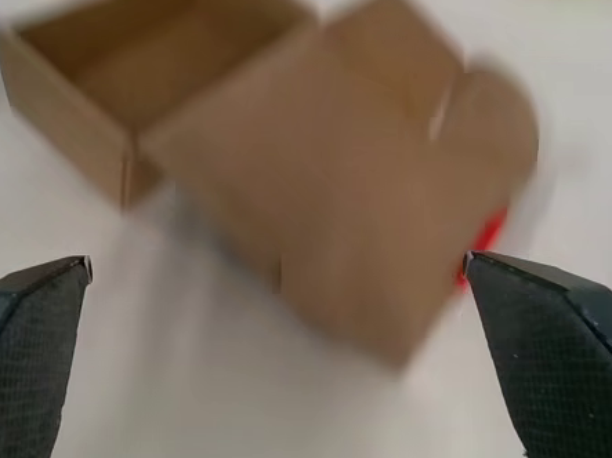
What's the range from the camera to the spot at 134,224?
approx. 25.4 cm
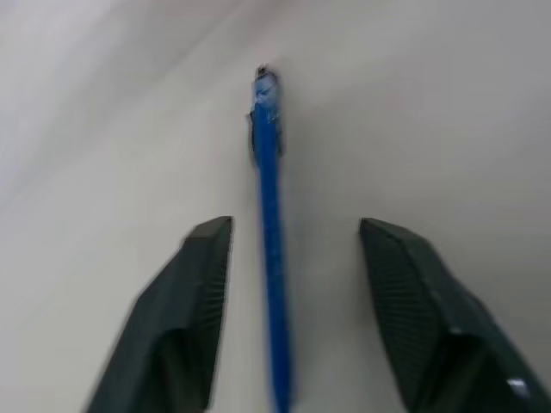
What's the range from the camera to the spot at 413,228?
approx. 8.8 cm
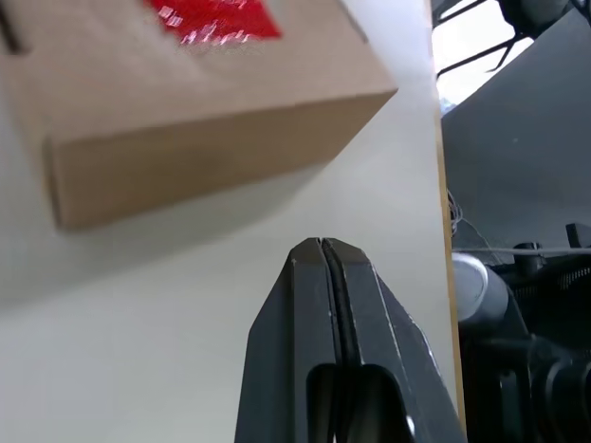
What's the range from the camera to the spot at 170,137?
approx. 11.1 cm
